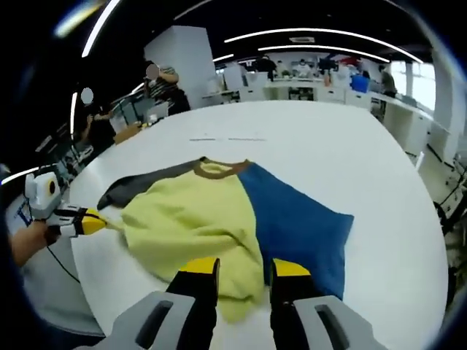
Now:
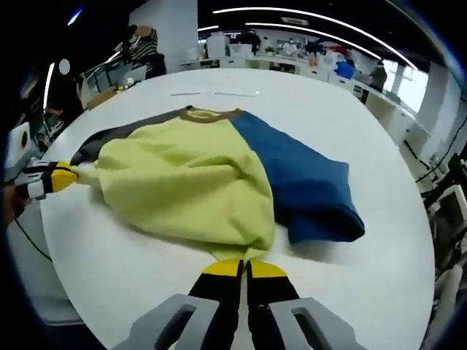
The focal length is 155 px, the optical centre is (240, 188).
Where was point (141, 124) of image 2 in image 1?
[160, 175]
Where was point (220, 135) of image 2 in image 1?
[227, 195]
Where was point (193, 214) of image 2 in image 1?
hidden
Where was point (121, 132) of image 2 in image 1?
[144, 180]
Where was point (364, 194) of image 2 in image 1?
[367, 247]
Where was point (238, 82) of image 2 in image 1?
[252, 121]
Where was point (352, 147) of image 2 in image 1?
[363, 189]
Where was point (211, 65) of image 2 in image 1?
[232, 96]
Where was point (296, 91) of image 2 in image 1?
[309, 125]
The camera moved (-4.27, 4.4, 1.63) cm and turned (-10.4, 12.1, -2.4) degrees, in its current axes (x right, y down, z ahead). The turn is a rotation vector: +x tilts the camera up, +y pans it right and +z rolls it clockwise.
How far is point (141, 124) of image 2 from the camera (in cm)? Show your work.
Same point in image 1: (160, 175)
Lens distortion: too large to triangulate
Depth ≈ 28.1 cm
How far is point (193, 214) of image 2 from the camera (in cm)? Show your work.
Same point in image 1: hidden, so can't triangulate
Depth ≈ 13.6 cm
